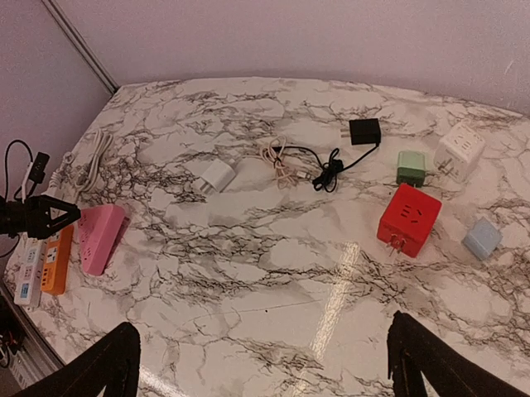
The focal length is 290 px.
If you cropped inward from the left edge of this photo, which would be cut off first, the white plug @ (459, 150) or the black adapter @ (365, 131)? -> The black adapter.
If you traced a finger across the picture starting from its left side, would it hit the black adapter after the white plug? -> No.
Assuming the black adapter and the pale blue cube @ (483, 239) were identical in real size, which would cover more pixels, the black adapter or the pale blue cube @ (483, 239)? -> The pale blue cube.
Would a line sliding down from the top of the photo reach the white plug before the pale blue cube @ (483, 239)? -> Yes.
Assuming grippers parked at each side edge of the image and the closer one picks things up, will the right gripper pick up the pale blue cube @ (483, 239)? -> Yes.
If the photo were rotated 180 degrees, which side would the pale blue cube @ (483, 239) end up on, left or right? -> Left.
